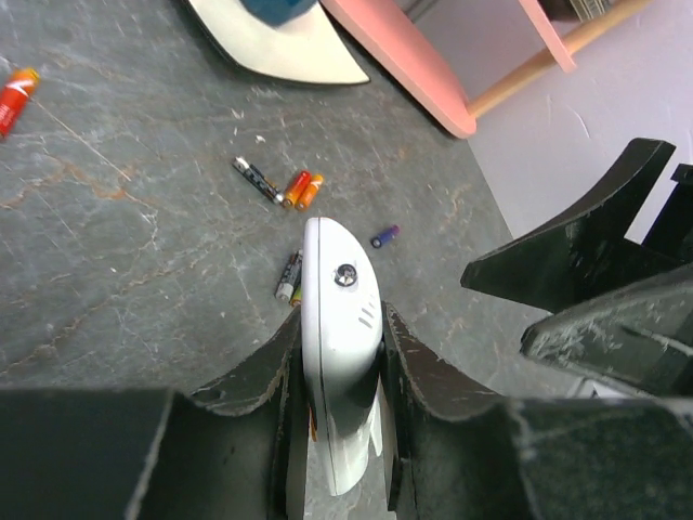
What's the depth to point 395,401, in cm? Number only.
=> 9.5
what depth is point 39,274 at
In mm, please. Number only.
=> 187
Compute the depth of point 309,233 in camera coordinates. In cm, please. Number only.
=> 10.7
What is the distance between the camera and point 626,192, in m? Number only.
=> 0.213
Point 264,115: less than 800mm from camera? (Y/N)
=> Y
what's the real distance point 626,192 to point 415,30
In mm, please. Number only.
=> 572
